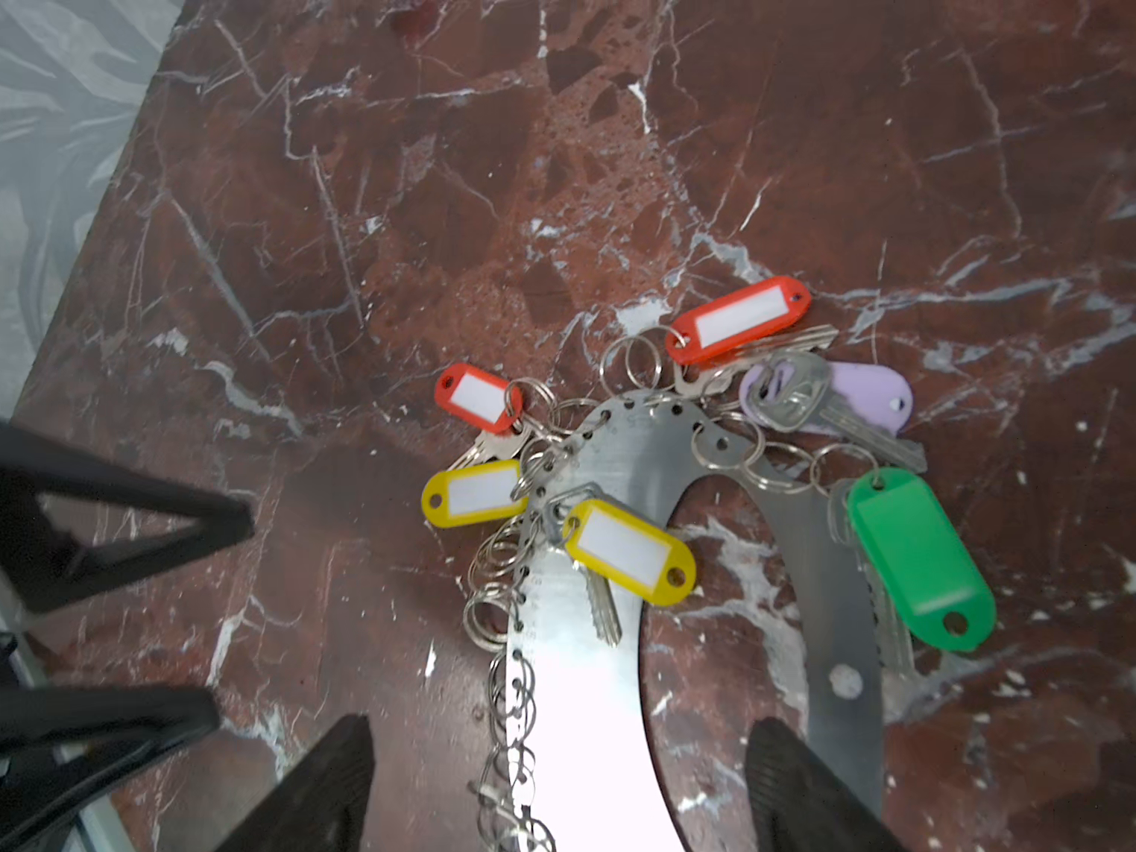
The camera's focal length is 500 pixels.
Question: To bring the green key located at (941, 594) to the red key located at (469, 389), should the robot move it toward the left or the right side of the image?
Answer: Left.

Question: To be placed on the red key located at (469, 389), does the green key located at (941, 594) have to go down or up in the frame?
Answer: Up.

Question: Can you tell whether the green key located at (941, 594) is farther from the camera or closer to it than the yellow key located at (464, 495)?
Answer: Closer.

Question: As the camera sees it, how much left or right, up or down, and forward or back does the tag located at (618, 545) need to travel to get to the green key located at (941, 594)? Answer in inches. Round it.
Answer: Right 3 inches, down 0 inches and back 2 inches.

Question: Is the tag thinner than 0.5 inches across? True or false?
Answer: False.

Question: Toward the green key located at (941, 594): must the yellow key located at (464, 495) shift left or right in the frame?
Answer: Right.

